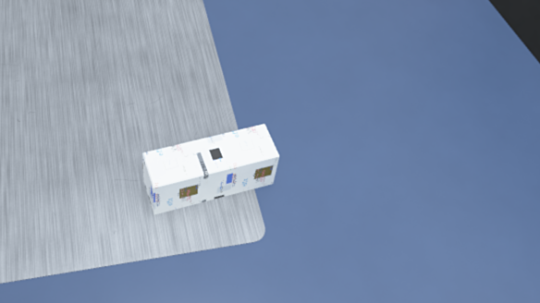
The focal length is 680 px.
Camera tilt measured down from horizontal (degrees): 55
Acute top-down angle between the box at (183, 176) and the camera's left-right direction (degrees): 21
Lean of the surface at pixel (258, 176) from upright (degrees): 0
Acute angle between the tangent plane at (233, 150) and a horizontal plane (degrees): 0
